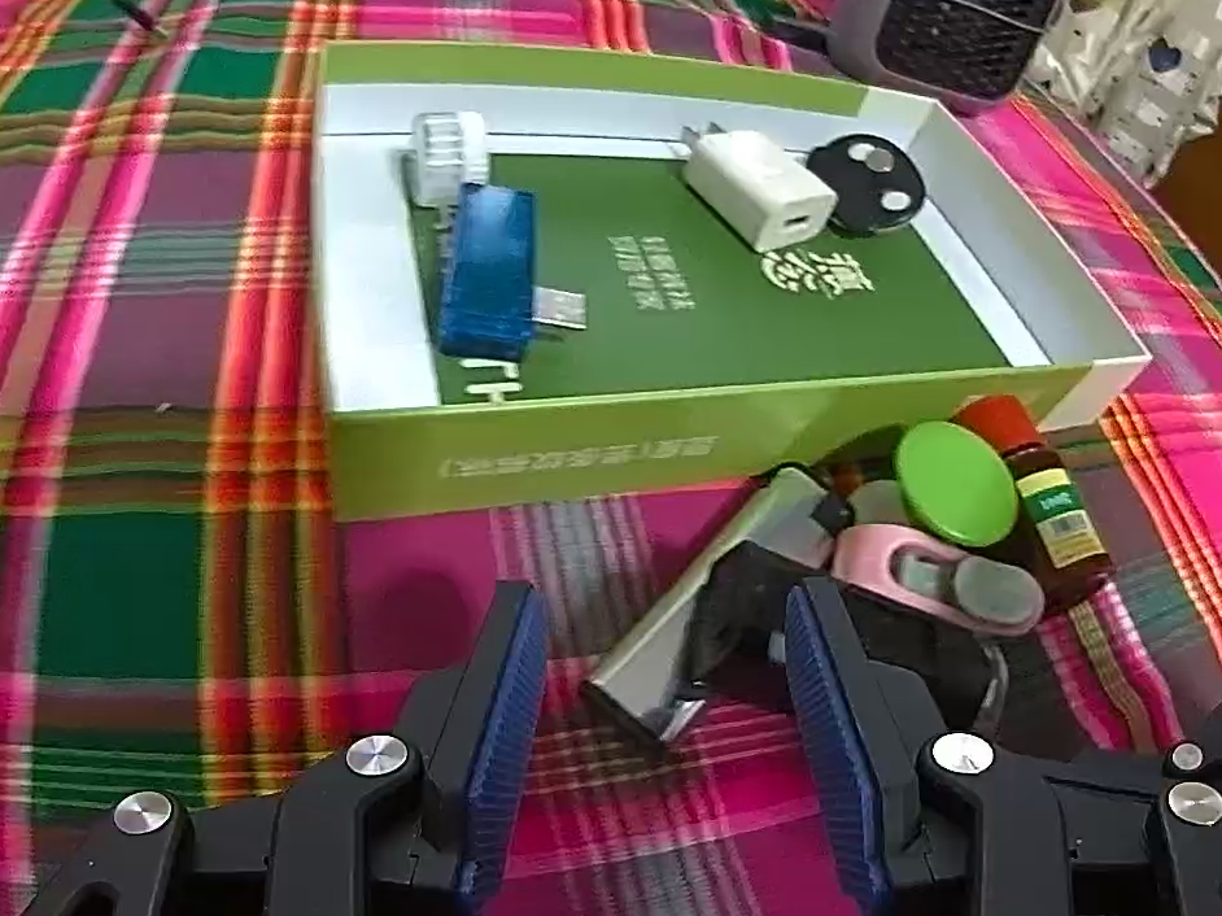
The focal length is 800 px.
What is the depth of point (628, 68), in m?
0.251
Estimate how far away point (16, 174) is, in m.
0.186
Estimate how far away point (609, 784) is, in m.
0.136
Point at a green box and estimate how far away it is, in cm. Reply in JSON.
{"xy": [729, 318], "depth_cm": 22.5}
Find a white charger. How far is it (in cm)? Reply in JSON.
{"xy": [766, 195], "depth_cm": 23.9}
